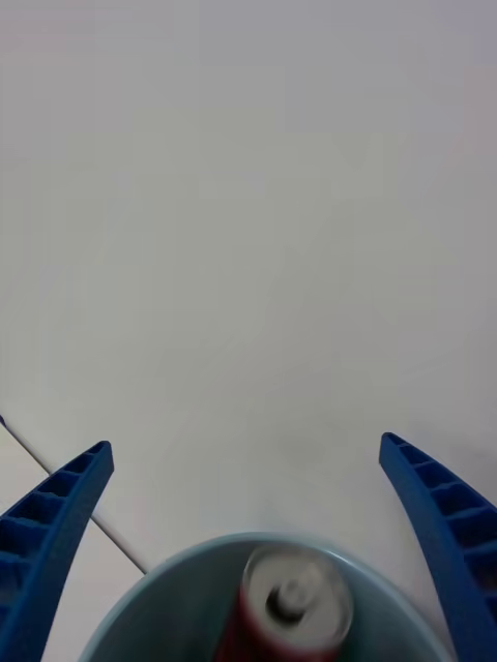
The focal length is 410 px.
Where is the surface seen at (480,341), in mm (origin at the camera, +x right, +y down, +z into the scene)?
(82, 3, 140)

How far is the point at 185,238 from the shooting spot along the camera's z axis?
0.722 feet

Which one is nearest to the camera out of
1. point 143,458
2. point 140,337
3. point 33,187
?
point 140,337

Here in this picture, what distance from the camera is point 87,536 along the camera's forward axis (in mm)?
467

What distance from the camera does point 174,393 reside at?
0.281m

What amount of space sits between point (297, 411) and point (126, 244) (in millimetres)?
149

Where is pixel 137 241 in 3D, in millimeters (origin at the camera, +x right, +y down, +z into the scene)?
(-66, -57, 250)

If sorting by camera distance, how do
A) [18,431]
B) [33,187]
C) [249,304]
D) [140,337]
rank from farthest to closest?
[18,431] → [33,187] → [140,337] → [249,304]

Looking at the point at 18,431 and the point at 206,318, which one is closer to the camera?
the point at 206,318

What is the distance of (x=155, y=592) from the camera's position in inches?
8.12

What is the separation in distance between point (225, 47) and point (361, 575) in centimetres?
25.7

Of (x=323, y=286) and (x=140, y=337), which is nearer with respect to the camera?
(x=323, y=286)

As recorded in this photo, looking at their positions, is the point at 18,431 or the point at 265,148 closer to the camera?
the point at 265,148

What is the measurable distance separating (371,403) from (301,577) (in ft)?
0.363

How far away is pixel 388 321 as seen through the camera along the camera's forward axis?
16.0 centimetres

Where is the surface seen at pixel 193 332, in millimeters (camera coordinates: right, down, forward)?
(-31, -1, 244)

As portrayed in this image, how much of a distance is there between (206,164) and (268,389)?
11.7 centimetres

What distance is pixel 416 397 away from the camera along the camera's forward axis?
0.532ft

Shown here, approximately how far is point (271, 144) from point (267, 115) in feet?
0.036

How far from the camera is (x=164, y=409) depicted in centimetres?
29.8

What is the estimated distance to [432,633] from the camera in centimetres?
18.5

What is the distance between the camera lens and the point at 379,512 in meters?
0.196

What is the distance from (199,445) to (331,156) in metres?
0.205
